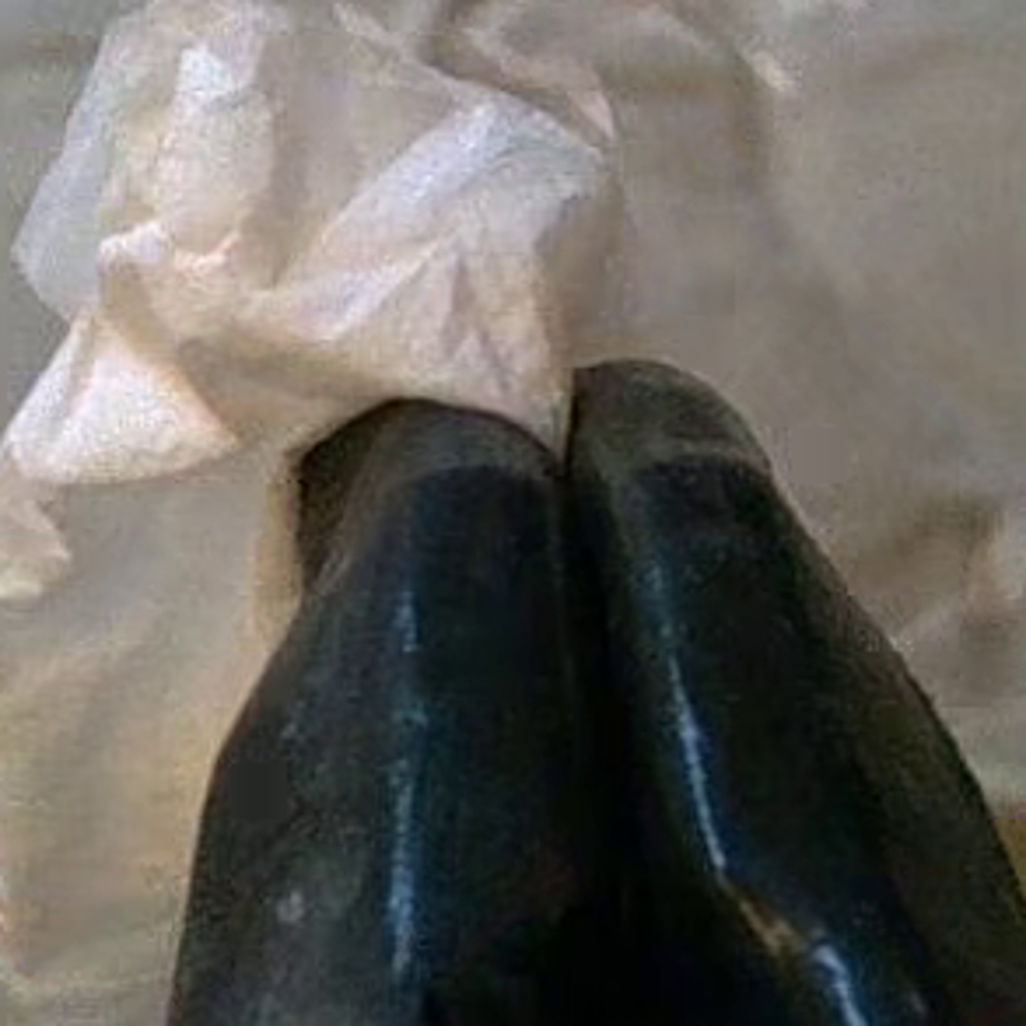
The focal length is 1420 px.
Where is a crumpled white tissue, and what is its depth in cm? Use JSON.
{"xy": [285, 288], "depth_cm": 9.4}
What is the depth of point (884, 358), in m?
0.333
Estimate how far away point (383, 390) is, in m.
0.089
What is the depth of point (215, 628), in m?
0.102
